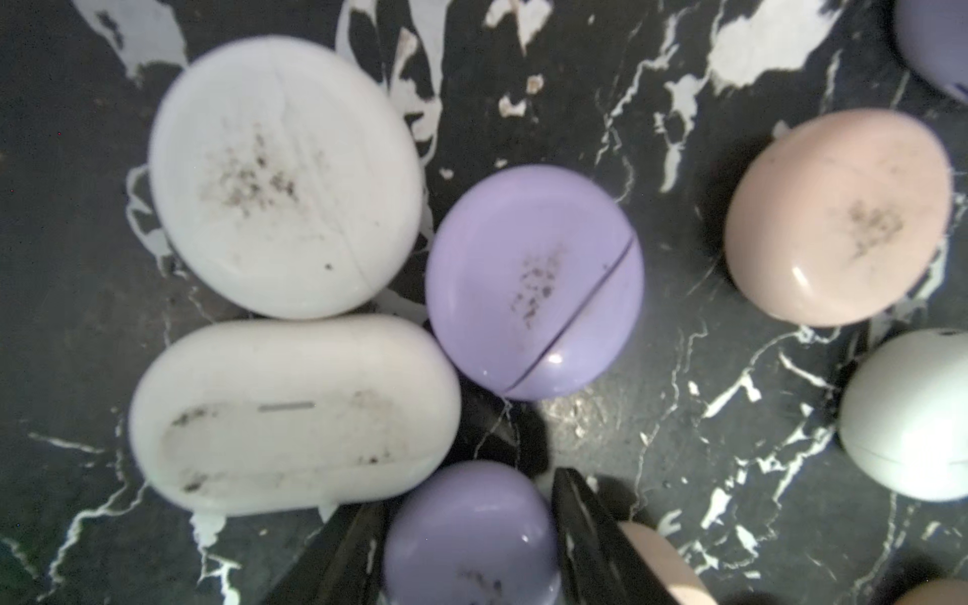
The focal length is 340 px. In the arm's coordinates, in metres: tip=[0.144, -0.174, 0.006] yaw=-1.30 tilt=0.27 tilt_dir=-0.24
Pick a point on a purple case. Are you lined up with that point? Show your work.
Purple case: pixel (471, 545)
Spot straight below the gripper: (474, 487)
Gap right in the picture ≈ -0.004 m
Gap up in the picture ≈ 0.004 m
Picture right, in the arm's axes = (cos(yaw), sin(yaw)) = (cos(-1.30), sin(-1.30)) = (0.267, -0.964)
Picture up, in the arm's axes = (-sin(yaw), cos(yaw)) = (0.964, 0.267)
Move = gap right × picture right + gap up × picture up = -0.004 × (0.267, -0.964) + 0.004 × (0.964, 0.267) = (0.003, 0.005) m
Goal = tip + move = (0.144, -0.174) + (0.003, 0.005) = (0.147, -0.169) m
Distance to move = √(0.003² + 0.005²) = 0.006 m
Lined up (within 0.02 m)? 0.006 < 0.02, so yes
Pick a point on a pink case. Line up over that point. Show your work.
Pink case: pixel (838, 220)
Spot straight below the gripper: (474, 487)
Gap right in the picture ≈ 0.075 m
Gap up in the picture ≈ 0.068 m
Picture right, in the arm's axes = (cos(yaw), sin(yaw)) = (cos(-1.30), sin(-1.30)) = (0.267, -0.964)
Picture up, in the arm's axes = (-sin(yaw), cos(yaw)) = (0.964, 0.267)
Move = gap right × picture right + gap up × picture up = 0.075 × (0.267, -0.964) + 0.068 × (0.964, 0.267) = (0.086, -0.054) m
Goal = tip + move = (0.144, -0.174) + (0.086, -0.054) = (0.230, -0.228) m
Distance to move = √(0.086² + (-0.054)²) = 0.102 m
Already lined up (within 0.02 m)? 0.102 ≥ 0.02, so no
